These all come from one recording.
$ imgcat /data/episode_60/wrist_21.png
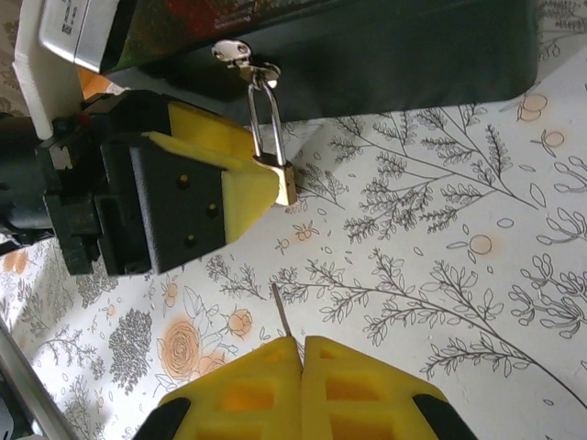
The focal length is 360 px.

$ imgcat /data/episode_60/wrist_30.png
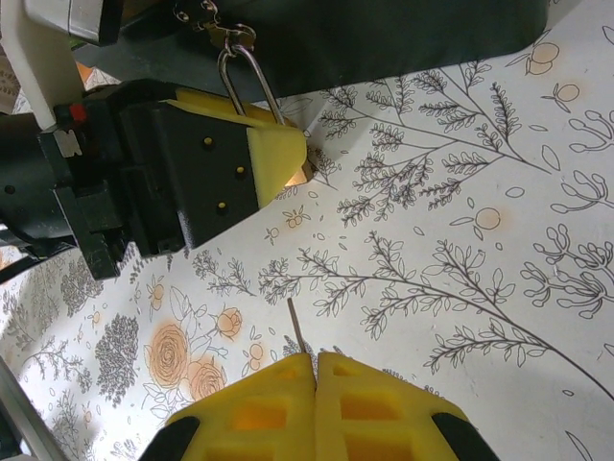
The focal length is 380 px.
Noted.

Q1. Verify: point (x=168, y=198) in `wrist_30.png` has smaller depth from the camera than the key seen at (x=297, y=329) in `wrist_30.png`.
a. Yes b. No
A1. a.

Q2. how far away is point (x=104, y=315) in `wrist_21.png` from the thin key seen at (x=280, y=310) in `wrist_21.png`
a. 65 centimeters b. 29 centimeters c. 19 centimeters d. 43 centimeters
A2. c.

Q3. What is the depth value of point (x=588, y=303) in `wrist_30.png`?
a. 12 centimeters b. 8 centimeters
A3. a.

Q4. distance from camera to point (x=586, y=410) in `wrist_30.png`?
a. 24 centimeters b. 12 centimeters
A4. b.

